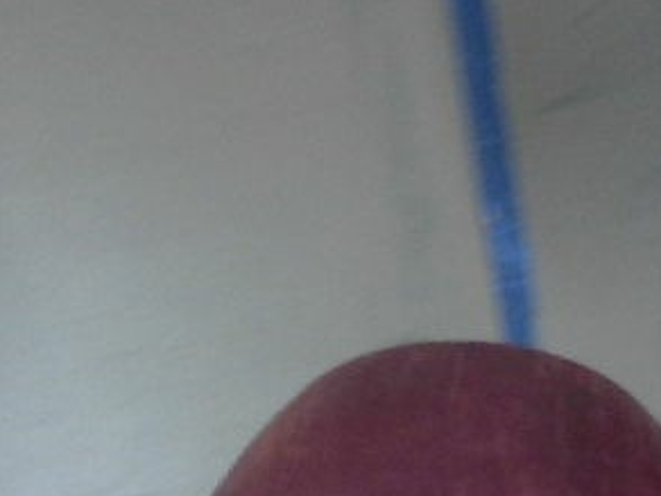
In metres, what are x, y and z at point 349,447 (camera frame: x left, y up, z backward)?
(-0.002, -0.022, -0.115)

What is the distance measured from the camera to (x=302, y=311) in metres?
0.275

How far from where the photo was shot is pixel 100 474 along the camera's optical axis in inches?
11.19

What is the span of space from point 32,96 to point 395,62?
9.0 cm

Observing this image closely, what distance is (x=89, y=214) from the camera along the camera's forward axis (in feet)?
0.887

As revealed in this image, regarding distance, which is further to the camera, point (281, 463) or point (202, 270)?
point (202, 270)

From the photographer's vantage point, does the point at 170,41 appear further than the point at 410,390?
Yes

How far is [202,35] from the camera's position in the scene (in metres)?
0.261

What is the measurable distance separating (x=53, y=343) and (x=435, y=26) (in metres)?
0.128

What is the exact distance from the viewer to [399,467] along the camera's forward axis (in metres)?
0.111

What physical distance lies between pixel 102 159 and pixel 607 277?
13.4 cm

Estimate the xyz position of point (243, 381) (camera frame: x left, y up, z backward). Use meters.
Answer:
(0.023, -0.036, -0.279)

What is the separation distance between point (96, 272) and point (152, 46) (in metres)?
0.060

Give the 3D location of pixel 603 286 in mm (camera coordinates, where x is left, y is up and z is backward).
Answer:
(-72, -10, -274)

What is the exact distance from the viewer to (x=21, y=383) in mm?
279

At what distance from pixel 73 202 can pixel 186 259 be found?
0.104ft

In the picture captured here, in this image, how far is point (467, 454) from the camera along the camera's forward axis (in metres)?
0.112

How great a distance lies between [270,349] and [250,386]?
0.45 inches

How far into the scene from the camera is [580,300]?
275 millimetres

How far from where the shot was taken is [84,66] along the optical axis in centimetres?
26.3

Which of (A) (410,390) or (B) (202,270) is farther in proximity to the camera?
(B) (202,270)
